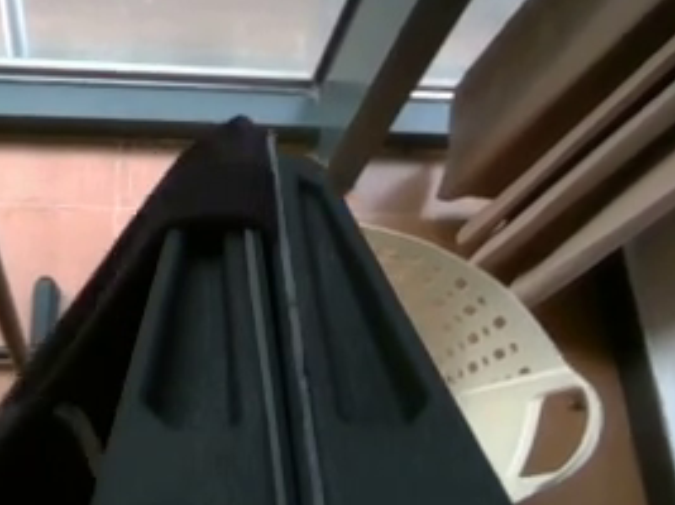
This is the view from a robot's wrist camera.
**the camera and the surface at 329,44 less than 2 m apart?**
yes

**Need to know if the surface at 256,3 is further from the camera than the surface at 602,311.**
no

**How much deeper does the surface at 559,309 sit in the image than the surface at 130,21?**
Depth difference is 0.27 m.

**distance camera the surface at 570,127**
The camera is 1.09 m from the surface at 570,127.

